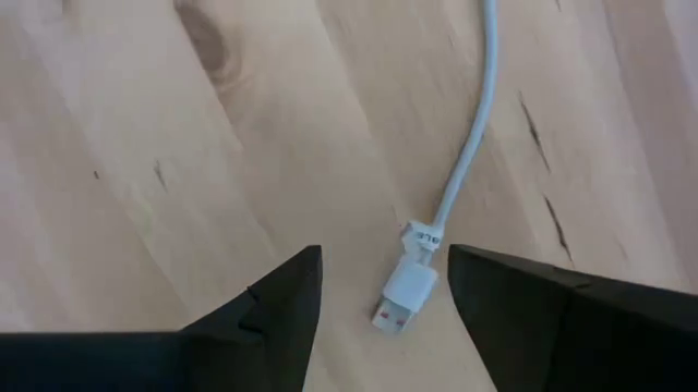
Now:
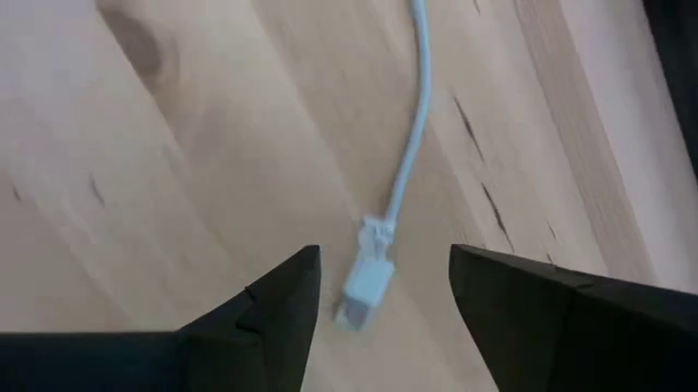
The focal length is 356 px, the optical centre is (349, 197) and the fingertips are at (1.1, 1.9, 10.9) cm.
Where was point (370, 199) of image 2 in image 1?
[422, 205]
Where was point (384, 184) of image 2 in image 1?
[437, 190]
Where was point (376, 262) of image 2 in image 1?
[419, 268]
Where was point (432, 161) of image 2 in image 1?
[491, 170]
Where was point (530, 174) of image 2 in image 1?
[603, 189]
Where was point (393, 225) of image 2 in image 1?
[441, 232]
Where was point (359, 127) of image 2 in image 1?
[414, 131]
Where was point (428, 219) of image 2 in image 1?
[480, 229]
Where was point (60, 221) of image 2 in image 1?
[128, 202]
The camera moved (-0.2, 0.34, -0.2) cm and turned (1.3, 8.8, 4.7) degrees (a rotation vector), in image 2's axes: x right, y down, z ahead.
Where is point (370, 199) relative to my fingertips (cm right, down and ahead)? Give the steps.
In image 1: (422, 205)
Lens distortion: small
Without the rotation = (422, 205) rotated by (-1.3, -8.8, -4.7) degrees = (367, 209)
Shift in y = 209 − 199 = 10 px
Pixels from centre = 209 − 197 = 12 px
Depth = (focal length × move down − pixels from centre × move ahead) ÷ shift = (356 × 0.34 − 12 × (-0.2)) ÷ 10 = (121.04 − (-2.4)) ÷ 10 = 123.44 ÷ 10 = 12.3 cm
Right of the camera = (x − centre x) × depth ÷ focal length = (370 − 349) × 12.3 ÷ 356 = 0.7 cm
Down from the camera = (y − centre y) × depth ÷ focal length = (199 − 197) × 12.3 ÷ 356 = 0.1 cm
From the fingertips = (right, down, depth) − fingertips = (0.7, 0.1, 12.3) − (1.1, 1.9, 10.9) = (-0.4, -1.8, 1.4) cm
If I closed now, would that point be between the fingertips? no
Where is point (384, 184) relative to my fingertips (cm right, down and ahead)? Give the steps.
In image 1: (437, 190)
Lens distortion: small
Without the rotation = (437, 190) rotated by (-1.3, -8.8, -4.7) degrees = (380, 193)
Shift in y = 193 − 184 = 9 px, too small to triangulate
Estimated depth ≈ 13.4 cm
Right of the camera = (x − centre x) × depth ÷ focal length = (384 − 349) × 13.4 ÷ 356 = 1.3 cm
Down from the camera = (y − centre y) × depth ÷ focal length = (184 − 197) × 13.4 ÷ 356 = -0.5 cm
From the fingertips = (right, down, depth) − fingertips = (1.3, -0.5, 13.4) − (1.1, 1.9, 10.9) = (0.2, -2.4, 2.5) cm
If I closed now, would that point be between the fingertips? no
